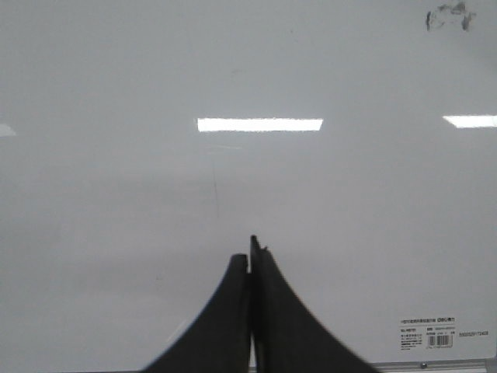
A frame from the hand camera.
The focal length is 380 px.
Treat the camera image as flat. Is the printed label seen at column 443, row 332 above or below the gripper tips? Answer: Below.
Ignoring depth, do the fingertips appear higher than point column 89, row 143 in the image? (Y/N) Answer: N.
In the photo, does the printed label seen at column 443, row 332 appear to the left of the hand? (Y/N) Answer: N
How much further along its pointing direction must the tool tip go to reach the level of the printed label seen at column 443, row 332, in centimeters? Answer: Approx. 16.1 centimeters.
